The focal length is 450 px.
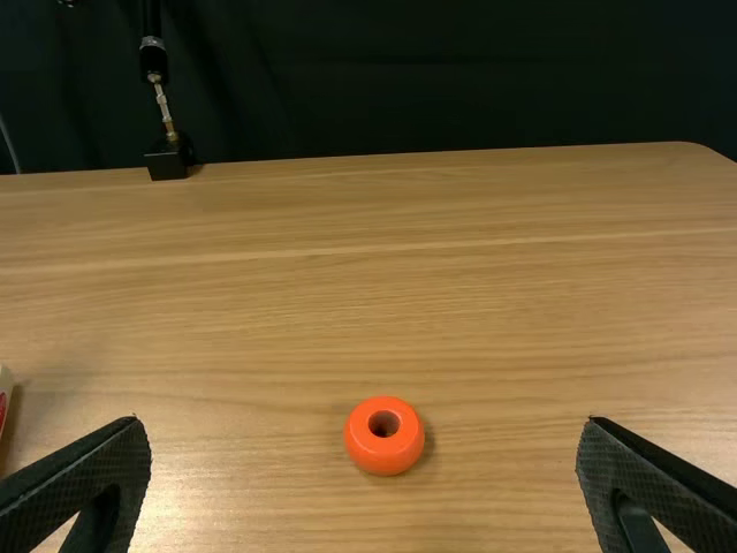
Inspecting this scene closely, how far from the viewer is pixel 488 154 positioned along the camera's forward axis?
1.937 feet

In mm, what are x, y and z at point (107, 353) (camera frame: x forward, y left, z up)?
(322, 184, -54)

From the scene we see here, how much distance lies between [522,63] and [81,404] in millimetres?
647

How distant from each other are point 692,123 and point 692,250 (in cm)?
37.7

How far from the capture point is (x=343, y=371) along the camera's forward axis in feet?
0.981

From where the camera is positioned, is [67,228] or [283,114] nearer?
[67,228]

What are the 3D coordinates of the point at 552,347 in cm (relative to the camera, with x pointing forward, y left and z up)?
(30.8, -13.2, -4.8)

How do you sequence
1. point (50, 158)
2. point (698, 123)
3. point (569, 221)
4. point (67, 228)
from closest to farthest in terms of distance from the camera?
point (569, 221)
point (67, 228)
point (698, 123)
point (50, 158)

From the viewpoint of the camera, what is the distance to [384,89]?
2.118 feet

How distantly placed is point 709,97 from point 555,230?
1.385ft

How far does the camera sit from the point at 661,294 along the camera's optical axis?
0.350 m

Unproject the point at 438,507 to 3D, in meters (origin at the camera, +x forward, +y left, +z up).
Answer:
(0.223, -0.039, -0.115)

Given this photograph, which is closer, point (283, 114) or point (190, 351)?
point (190, 351)

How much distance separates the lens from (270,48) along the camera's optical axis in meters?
0.623

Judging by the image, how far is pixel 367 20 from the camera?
0.597m

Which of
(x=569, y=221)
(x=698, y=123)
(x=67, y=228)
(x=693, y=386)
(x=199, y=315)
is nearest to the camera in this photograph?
(x=693, y=386)

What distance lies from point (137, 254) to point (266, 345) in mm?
196

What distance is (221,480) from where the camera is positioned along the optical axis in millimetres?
240

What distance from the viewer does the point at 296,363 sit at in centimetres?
30.7

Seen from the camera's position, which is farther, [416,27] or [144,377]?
[416,27]

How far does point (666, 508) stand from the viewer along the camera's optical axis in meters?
0.067

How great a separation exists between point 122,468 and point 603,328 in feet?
1.060

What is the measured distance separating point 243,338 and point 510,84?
1.752 ft
